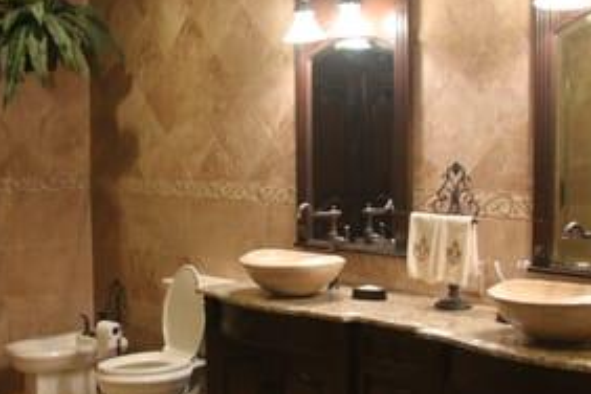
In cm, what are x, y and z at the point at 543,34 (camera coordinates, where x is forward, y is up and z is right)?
(349, 55, 85)

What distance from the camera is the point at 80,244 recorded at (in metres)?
5.86

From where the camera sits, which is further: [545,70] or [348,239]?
[348,239]

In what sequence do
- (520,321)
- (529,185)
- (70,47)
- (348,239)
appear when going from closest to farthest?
(520,321)
(529,185)
(348,239)
(70,47)

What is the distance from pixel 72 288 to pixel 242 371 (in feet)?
6.86

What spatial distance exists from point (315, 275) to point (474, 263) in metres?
0.63

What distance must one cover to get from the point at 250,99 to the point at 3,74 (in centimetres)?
154

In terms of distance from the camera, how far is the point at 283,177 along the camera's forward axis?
4.58m

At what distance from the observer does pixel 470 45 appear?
148 inches

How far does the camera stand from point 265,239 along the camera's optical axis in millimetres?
4701

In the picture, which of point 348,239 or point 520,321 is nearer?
point 520,321

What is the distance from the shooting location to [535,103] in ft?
11.6

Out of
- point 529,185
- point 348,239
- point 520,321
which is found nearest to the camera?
point 520,321

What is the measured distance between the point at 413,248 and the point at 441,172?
33 centimetres

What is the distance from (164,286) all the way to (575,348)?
272 cm

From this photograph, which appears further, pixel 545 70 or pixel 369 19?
pixel 369 19

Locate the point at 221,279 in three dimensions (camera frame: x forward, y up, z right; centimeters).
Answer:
(485, -40, -36)

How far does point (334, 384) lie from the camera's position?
11.9 ft

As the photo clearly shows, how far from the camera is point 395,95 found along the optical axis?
404 centimetres

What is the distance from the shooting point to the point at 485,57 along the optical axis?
3.72m

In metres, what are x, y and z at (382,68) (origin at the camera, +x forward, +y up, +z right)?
(4.11, 0.52, 0.35)

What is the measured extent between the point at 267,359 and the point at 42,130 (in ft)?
7.97

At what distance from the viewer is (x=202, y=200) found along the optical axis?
5.05 meters
